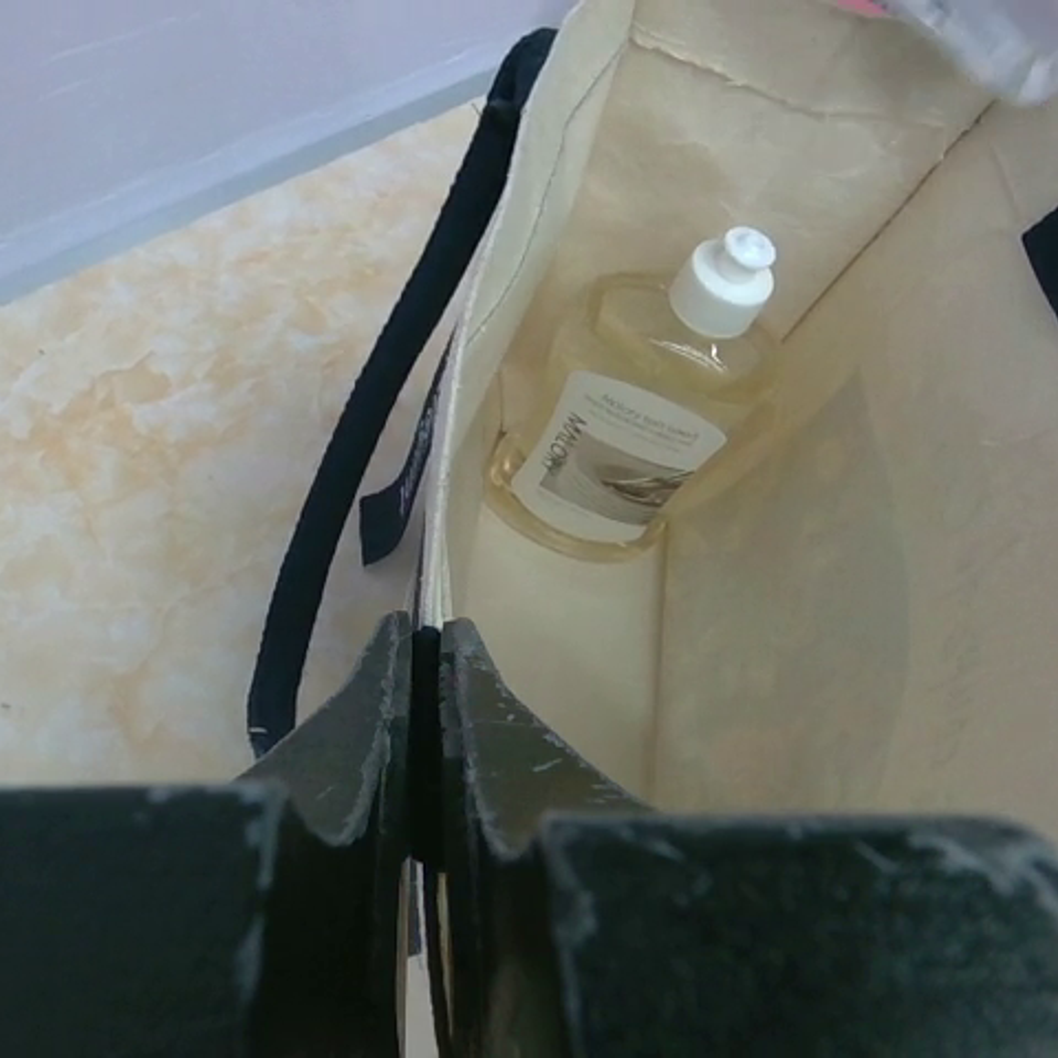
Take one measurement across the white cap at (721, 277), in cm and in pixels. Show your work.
Actual size: about 2.8 cm
Opposite edges: (692, 257), (763, 305)
Size in pixels = sqrt((763 - 692)^2 + (305 - 257)^2) = 86 px
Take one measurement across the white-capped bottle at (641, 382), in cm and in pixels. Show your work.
Actual size: about 7.6 cm
Opposite edges: (565, 324), (721, 443)
Size in pixels = sqrt((721 - 565)^2 + (443 - 324)^2) = 196 px
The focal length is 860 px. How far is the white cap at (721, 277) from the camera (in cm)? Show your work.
Depth = focal length * actual size / size in pixels = 860 * 2.8 / 86 = 28.0 cm
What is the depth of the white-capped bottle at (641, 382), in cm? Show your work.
Depth = focal length * actual size / size in pixels = 860 * 7.6 / 196 = 33.3 cm
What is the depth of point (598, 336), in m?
0.318
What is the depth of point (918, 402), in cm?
27.9
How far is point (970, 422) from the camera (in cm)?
25.8
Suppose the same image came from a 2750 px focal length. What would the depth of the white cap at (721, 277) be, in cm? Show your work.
Depth = focal length * actual size / size in pixels = 2750 * 2.8 / 86 = 89.5 cm
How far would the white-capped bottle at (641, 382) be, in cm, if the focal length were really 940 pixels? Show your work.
Depth = focal length * actual size / size in pixels = 940 * 7.6 / 196 = 36.4 cm
